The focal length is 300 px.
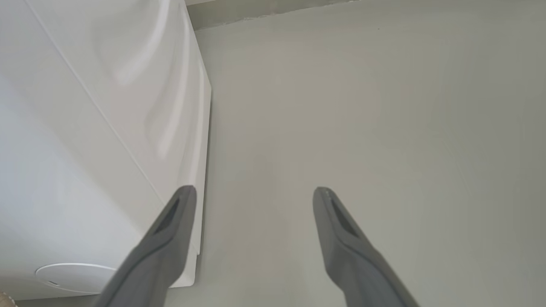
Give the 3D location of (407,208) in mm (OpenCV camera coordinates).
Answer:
(176, 74, 402)

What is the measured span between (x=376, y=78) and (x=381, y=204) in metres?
0.309

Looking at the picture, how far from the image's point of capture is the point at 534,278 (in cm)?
32.4

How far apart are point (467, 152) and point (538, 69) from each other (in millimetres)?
268

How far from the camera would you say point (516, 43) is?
63.7 cm

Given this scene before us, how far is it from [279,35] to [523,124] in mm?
561

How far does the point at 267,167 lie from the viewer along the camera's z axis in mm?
495

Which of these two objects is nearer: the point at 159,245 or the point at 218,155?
the point at 159,245

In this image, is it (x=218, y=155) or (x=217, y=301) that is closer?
(x=217, y=301)

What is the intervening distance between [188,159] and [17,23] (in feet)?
0.904

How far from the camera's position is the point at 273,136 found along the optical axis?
547mm

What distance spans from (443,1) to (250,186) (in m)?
0.719

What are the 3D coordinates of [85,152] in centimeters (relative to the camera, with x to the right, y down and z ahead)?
(-12.2, -0.1, 18.2)

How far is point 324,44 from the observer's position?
74.1cm

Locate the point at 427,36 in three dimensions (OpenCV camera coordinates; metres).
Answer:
(0.342, -0.259, 0.701)

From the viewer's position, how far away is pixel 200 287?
0.361 metres

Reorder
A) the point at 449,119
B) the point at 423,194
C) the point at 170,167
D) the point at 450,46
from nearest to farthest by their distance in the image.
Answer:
the point at 170,167 → the point at 423,194 → the point at 449,119 → the point at 450,46

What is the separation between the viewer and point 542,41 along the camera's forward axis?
62.9 centimetres

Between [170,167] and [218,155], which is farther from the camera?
[218,155]

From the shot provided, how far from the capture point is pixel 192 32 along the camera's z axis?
541mm

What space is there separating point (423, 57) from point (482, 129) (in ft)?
0.741

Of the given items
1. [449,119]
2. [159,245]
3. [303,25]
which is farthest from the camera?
[303,25]

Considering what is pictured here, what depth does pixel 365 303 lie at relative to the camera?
68mm
